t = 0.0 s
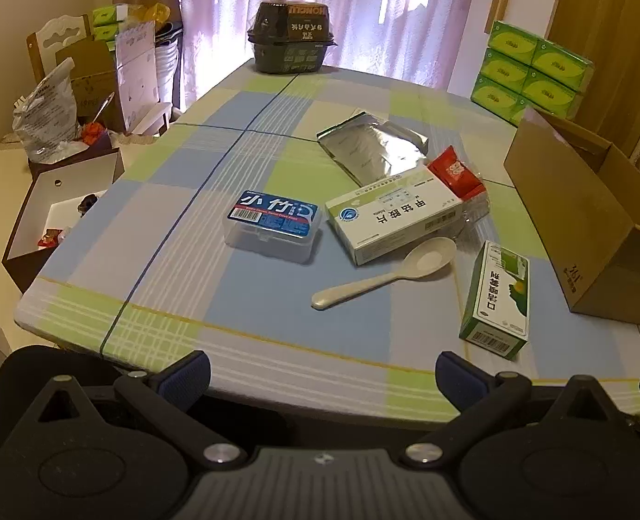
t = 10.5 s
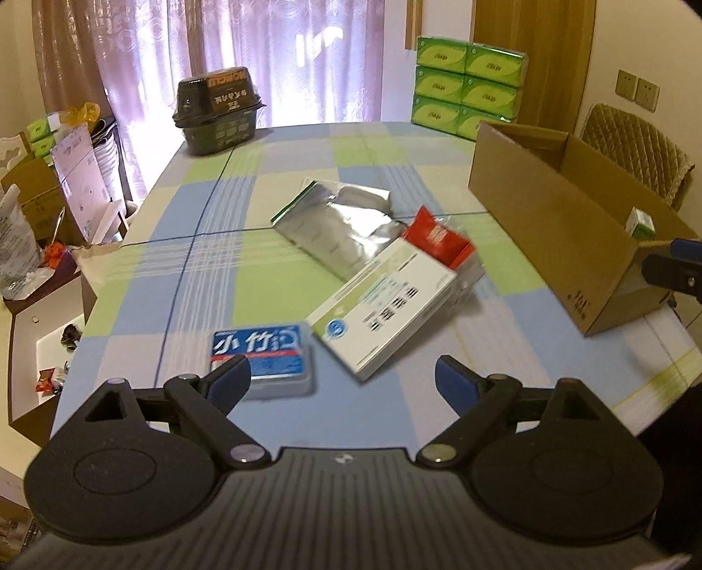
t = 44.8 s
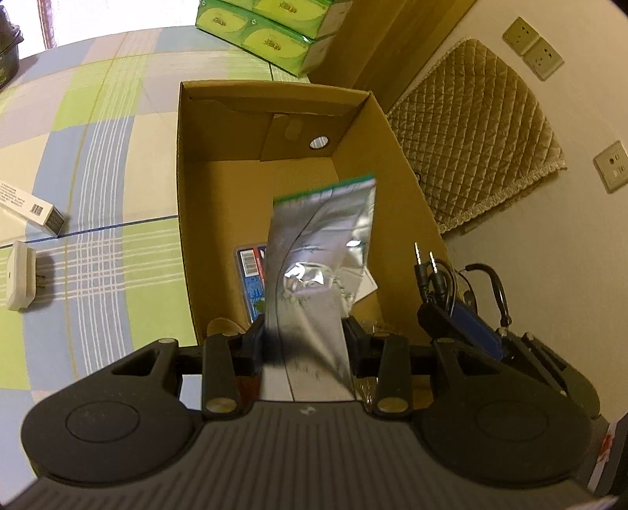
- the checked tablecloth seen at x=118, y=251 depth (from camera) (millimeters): 274
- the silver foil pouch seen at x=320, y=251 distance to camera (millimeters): 115
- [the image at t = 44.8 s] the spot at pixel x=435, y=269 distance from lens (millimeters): 182
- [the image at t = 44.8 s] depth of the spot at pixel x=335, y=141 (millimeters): 378
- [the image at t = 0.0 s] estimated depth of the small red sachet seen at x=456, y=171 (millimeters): 338
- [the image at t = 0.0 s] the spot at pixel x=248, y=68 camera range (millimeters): 729
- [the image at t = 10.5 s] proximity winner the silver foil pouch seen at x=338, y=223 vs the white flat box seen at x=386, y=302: white flat box
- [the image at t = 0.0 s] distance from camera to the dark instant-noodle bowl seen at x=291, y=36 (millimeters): 630
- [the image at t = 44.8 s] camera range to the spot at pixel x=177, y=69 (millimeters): 388
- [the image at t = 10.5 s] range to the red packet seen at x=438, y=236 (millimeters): 296
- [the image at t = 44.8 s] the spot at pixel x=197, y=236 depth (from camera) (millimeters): 307
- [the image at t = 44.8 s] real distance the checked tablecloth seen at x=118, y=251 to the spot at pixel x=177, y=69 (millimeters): 326
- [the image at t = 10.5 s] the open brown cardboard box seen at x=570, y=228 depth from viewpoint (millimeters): 295
